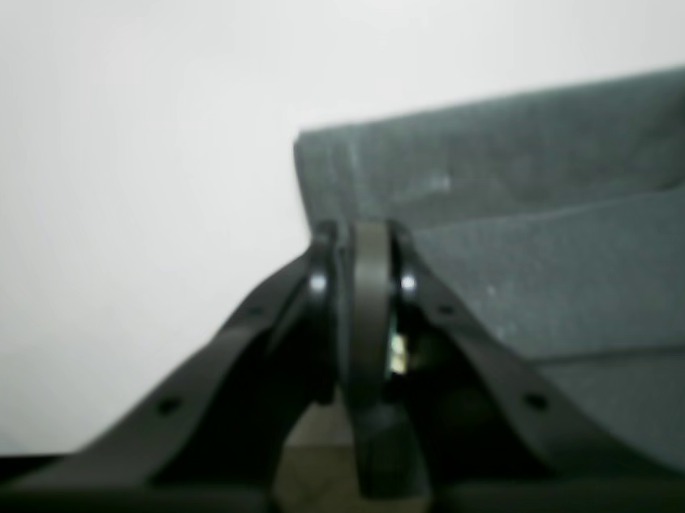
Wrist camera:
camera depth of the spot at pixel 564,295:
14 centimetres
farther one between the spot at pixel 136,327 and the spot at pixel 231,129:
The spot at pixel 136,327
distant one of the spot at pixel 293,311, the spot at pixel 114,75:
The spot at pixel 114,75
